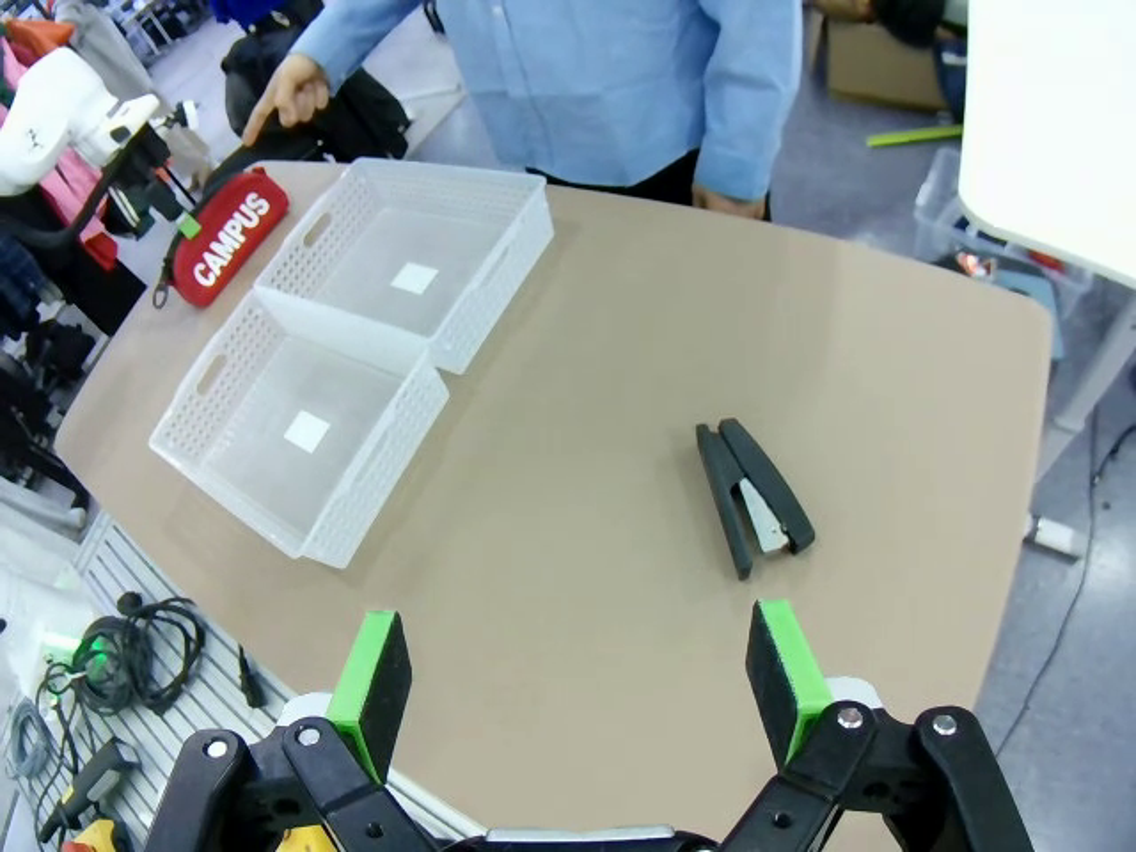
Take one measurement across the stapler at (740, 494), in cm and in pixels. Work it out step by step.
True size: about 5.3 cm
Edges: (715, 503), (783, 481)
Size in the image = sqrt((783 - 715)^2 + (503 - 481)^2) = 71 px
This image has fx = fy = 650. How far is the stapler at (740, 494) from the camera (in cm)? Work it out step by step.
Distance from the camera = focal length * true size / size in the image = 650 * 5.3 / 71 = 48.5 cm
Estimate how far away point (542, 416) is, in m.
0.567
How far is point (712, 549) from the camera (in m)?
0.473
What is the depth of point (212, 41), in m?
4.017
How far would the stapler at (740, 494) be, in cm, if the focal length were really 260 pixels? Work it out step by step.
Distance from the camera = focal length * true size / size in the image = 260 * 5.3 / 71 = 19.4 cm
